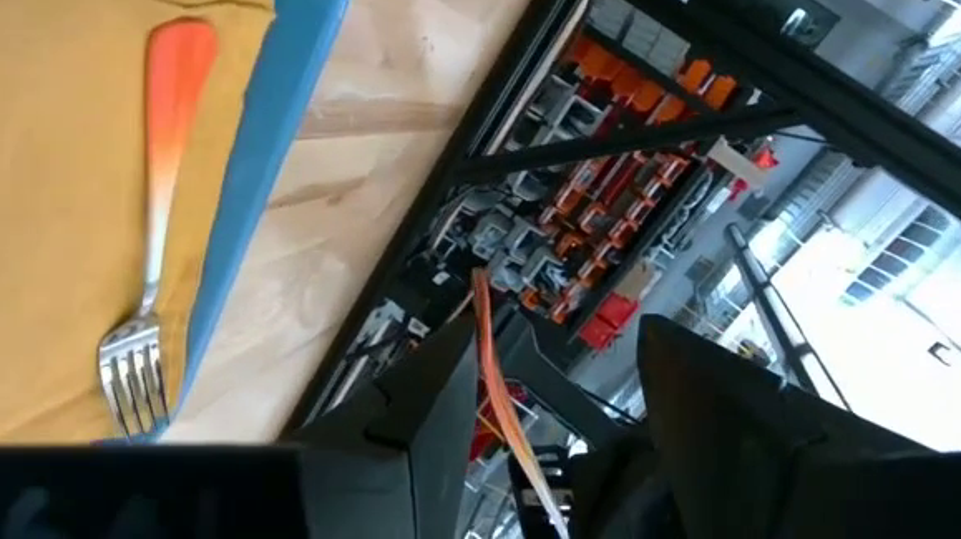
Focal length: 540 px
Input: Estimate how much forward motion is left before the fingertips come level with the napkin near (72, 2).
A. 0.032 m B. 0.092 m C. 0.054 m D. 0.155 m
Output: C
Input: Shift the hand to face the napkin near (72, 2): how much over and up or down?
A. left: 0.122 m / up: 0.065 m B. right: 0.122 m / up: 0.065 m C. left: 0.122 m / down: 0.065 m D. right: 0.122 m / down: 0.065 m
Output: A
